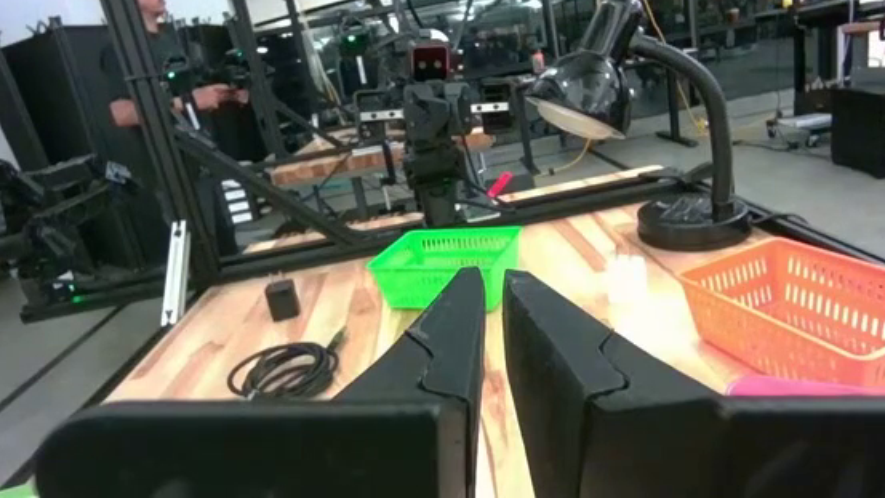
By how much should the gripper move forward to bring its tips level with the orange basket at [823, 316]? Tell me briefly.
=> 255 mm from the fingertips.
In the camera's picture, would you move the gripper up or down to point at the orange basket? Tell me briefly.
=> Needs to go down.
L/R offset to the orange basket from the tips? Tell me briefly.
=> 282 mm right.
